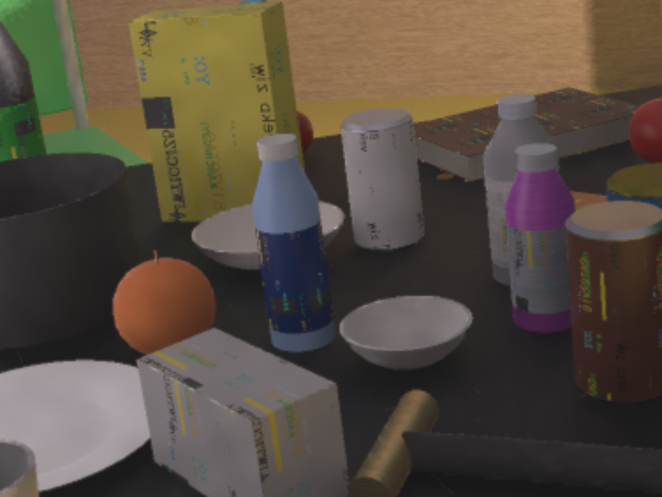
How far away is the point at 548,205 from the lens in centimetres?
92.7

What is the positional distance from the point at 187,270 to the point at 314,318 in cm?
10.6

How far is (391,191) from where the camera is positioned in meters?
1.135

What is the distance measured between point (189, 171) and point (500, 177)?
39.2cm

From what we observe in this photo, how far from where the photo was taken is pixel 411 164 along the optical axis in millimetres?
1140

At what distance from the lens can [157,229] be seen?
1.299 m

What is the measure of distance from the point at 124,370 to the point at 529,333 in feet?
1.012

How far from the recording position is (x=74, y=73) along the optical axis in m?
2.407

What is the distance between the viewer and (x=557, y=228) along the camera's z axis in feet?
3.058

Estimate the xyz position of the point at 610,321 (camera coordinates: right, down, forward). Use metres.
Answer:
(0.179, 0.047, 0.819)

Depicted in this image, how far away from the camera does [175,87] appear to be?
1.259 meters

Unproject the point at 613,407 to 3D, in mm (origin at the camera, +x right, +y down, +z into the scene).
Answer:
(185, 104, 839)

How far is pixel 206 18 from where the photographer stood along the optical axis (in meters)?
1.219

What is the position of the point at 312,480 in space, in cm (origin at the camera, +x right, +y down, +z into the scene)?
(-1.1, 13.8, 74.9)

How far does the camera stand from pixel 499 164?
1017 mm
